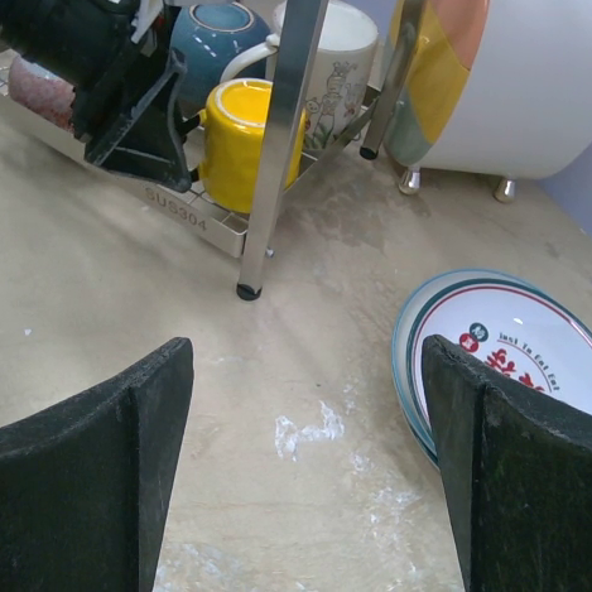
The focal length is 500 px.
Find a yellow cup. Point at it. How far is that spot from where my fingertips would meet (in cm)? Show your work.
Where the fingertips would meet: pixel (305, 348), depth ≈ 15.0 cm
Yellow cup: pixel (234, 115), depth ≈ 38.9 cm
Forward = object depth - fingertip depth = 38.9 - 15.0 = 23.9 cm
Right of the fingertips ≈ -5.8 cm
Down from the fingertips ≈ -15.8 cm
Distance = √(forward² + right² + down²) = √(23.9² + (-5.8)² + (-15.8)²) = 29.2 cm
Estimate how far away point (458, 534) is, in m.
0.118
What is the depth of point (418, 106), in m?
0.498
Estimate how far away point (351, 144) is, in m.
0.616
